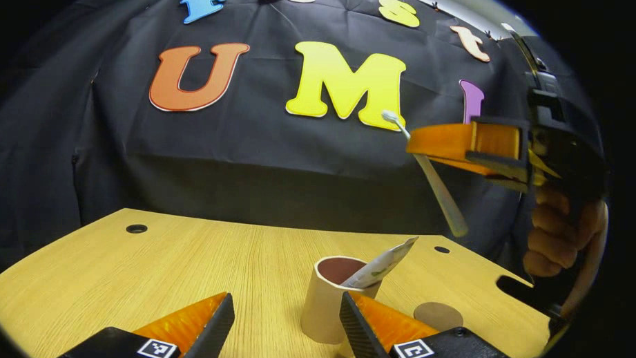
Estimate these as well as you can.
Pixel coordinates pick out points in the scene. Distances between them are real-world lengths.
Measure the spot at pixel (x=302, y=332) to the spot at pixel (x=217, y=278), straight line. approx. 0.159 m
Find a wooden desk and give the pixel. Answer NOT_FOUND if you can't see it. (x=197, y=272)
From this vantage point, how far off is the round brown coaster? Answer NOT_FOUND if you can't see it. approx. 0.243 m
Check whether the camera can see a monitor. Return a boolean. false
